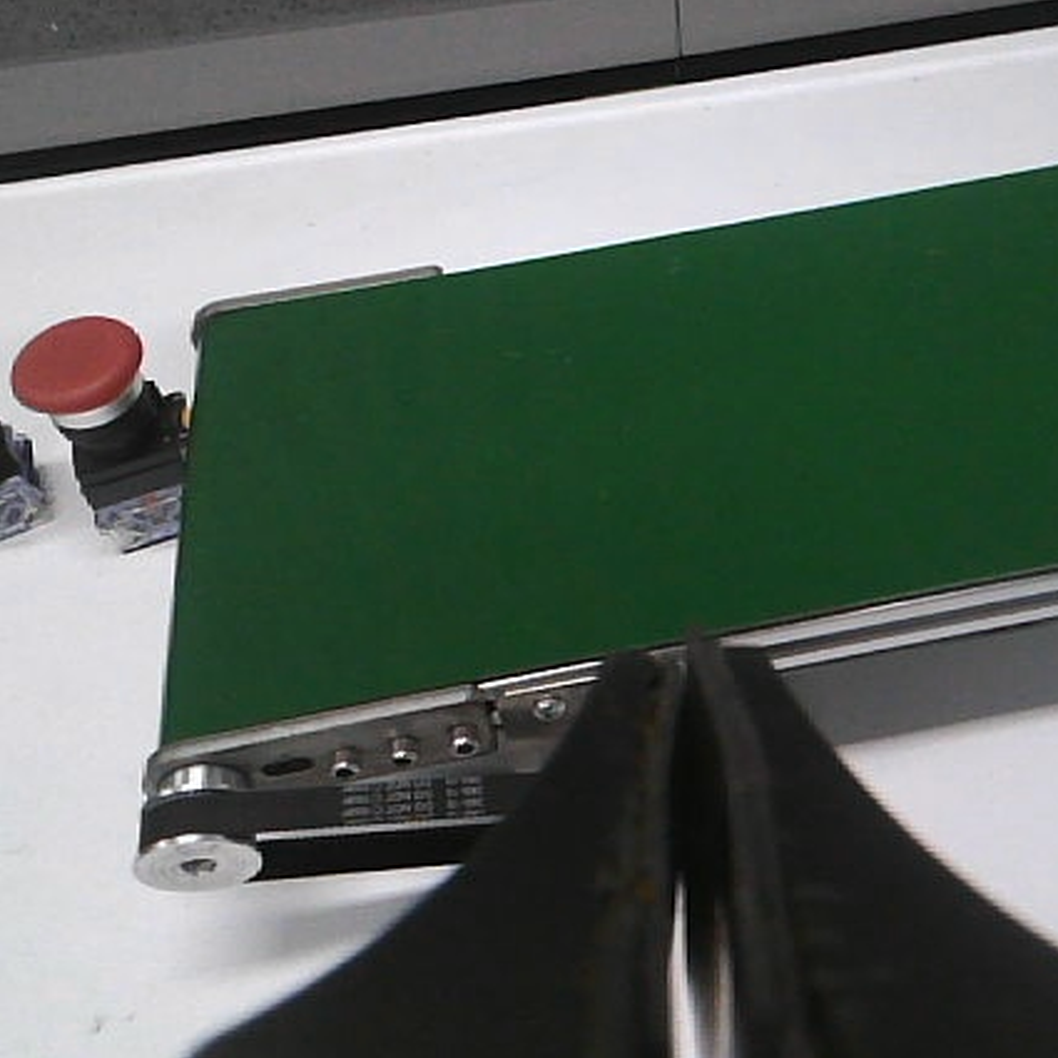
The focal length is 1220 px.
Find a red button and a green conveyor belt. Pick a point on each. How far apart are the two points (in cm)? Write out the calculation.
Red button: pixel (73, 367), depth ~ 36.8 cm
Green conveyor belt: pixel (484, 474), depth ~ 33.8 cm
Difference across the image ~ 13.1 cm
Depth difference = 36.8 - 33.8 = 3.0 cm
Total distance = sqrt(difference across the image**2 + depth difference**2) = sqrt(13.1**2 + 3.0**2) = 13.4 cm
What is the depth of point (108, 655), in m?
0.390
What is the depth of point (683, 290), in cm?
38.0
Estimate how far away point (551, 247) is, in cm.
50.0
